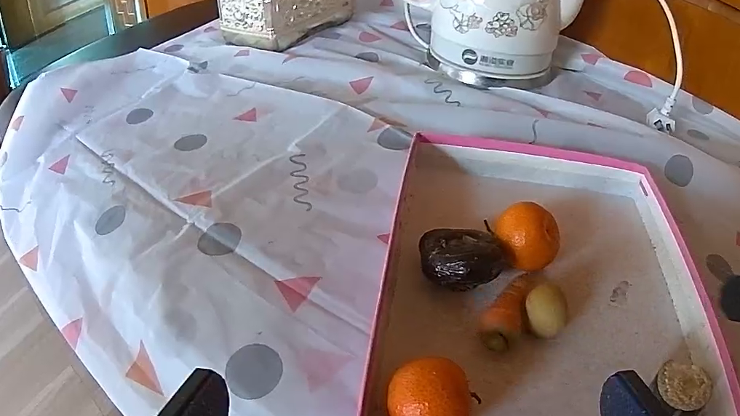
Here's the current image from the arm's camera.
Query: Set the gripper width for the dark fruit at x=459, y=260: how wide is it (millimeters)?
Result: 46 mm
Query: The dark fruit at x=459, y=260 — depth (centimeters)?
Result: 23.1 cm
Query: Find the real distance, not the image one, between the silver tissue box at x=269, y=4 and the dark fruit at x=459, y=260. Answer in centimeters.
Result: 43.6 cm
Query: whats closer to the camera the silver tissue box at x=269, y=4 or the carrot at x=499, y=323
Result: The carrot
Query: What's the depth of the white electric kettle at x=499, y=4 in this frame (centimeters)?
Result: 40.6 cm
